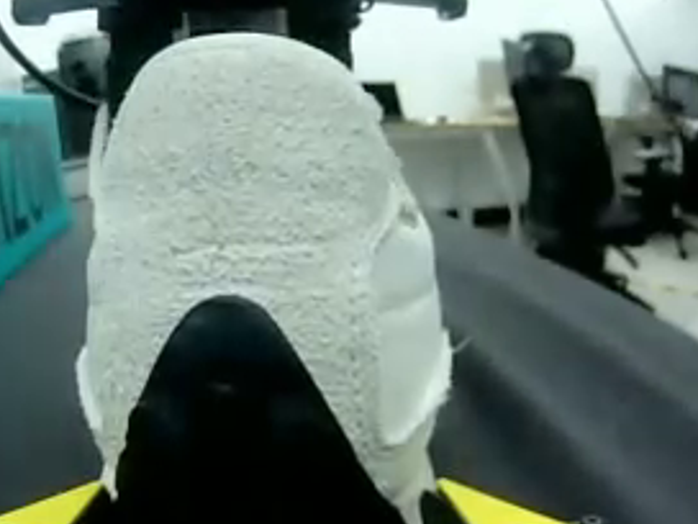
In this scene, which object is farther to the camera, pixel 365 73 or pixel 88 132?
pixel 365 73

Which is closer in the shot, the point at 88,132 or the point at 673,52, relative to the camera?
the point at 88,132

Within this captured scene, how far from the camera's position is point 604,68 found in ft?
11.575

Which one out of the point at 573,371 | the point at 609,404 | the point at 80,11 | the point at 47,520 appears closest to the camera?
the point at 47,520

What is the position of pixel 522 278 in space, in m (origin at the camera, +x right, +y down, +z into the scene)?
(0.107, 0.009, 0.323)

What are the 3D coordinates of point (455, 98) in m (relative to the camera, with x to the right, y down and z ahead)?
(0.685, -1.019, 3.265)

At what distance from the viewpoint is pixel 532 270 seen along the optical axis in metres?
0.335

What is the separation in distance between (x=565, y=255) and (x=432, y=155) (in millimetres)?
1564

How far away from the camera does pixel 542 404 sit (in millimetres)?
185

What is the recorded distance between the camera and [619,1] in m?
3.440

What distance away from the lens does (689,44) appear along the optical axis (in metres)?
3.716

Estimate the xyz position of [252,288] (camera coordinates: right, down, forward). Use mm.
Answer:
(-15, 4, 85)

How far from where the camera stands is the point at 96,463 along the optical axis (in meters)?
0.159

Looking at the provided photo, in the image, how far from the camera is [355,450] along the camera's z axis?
0.081m

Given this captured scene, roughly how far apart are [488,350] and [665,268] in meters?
2.914

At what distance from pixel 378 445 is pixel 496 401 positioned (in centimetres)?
11.7

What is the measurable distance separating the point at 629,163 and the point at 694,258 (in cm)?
97.5

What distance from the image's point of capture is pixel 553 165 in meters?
1.849

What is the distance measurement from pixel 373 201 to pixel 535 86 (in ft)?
6.381

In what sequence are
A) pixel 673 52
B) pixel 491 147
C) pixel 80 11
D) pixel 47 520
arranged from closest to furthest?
pixel 47 520, pixel 80 11, pixel 491 147, pixel 673 52

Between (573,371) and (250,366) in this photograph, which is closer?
(250,366)

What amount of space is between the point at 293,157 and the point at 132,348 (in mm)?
42

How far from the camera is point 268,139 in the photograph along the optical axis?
9.0 cm
